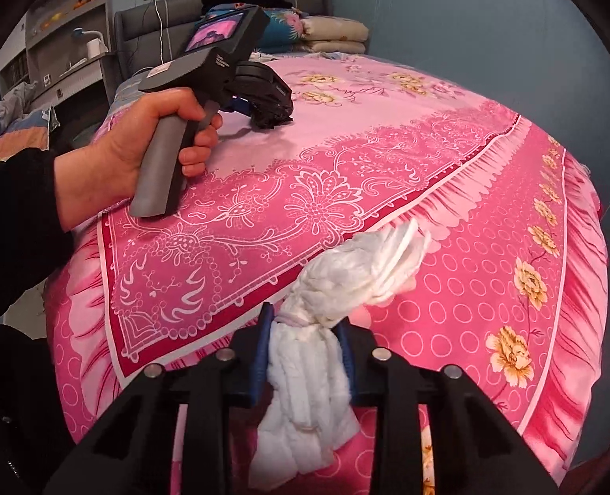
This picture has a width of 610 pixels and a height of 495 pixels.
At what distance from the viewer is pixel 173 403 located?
0.201ft

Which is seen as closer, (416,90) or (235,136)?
(235,136)

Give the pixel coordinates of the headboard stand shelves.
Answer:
(61,50)

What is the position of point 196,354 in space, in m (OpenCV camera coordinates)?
(-0.056, 0.056, 0.108)

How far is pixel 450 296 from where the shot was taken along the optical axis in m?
0.137

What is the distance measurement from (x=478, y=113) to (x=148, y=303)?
73.9 cm

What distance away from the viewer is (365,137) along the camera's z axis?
0.289 m

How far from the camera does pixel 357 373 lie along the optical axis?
0.241 ft

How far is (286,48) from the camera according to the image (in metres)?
1.142

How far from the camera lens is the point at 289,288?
13.9cm

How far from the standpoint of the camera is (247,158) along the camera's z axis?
24.1cm

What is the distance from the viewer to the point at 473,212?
0.649 ft

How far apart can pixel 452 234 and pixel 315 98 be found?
377 millimetres

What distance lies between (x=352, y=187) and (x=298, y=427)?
189mm

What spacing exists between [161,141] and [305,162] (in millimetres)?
140

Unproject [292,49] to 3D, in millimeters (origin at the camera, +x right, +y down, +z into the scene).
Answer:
(-82, -1294, 1196)

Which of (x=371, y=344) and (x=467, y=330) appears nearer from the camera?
(x=371, y=344)

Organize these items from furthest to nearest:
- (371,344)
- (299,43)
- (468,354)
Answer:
(299,43) > (468,354) > (371,344)
